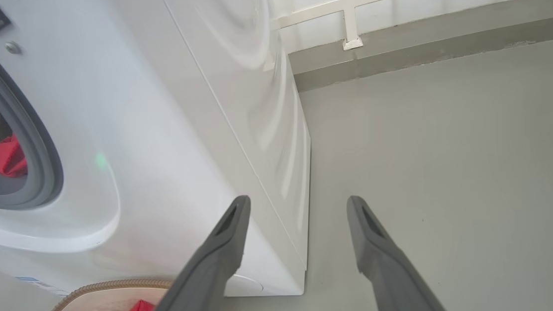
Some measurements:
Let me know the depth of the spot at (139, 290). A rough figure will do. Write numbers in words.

Thirty-eight centimetres.

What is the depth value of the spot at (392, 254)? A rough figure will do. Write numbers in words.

Seven centimetres.

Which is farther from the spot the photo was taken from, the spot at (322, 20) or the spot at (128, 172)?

The spot at (322, 20).

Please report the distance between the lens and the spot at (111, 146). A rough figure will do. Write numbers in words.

Twenty centimetres.

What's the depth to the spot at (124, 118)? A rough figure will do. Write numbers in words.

Eighteen centimetres.

